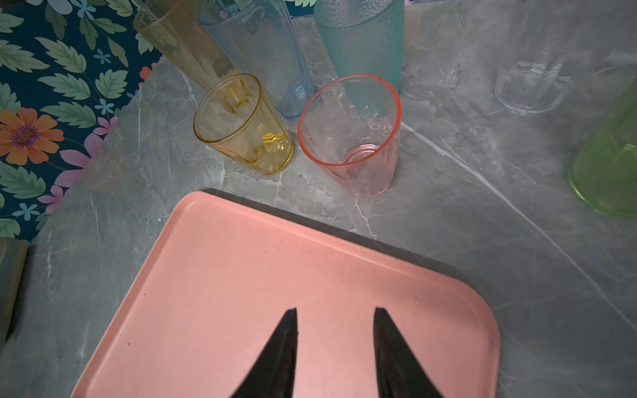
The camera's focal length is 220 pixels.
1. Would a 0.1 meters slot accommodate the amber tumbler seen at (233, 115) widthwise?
Yes
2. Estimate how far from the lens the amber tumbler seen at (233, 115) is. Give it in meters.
0.27 meters
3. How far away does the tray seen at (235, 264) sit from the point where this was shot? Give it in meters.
0.26 meters
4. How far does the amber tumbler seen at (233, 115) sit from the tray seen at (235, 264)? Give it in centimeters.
17 centimeters
